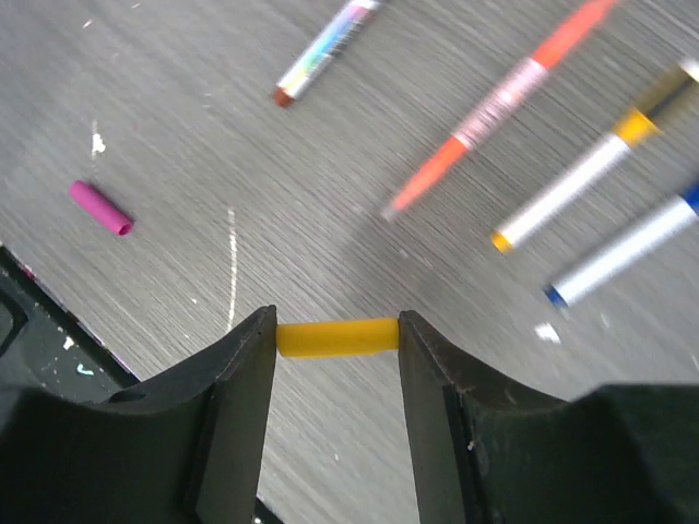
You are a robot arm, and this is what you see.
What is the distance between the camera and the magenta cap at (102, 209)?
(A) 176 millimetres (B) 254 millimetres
(B)
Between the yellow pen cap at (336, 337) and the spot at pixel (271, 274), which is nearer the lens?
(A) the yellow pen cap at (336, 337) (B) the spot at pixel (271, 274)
(A)
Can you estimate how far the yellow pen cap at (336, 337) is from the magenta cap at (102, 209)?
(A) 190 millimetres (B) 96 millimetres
(A)
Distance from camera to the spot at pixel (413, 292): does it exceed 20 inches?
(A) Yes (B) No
(B)
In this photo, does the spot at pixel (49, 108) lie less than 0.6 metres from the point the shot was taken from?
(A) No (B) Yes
(B)
